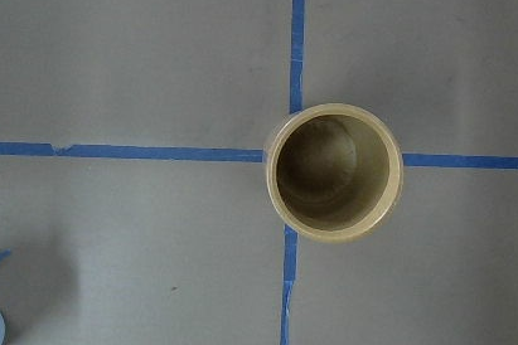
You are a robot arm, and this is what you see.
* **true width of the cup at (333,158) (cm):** 8.2
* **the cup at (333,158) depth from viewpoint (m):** 0.459
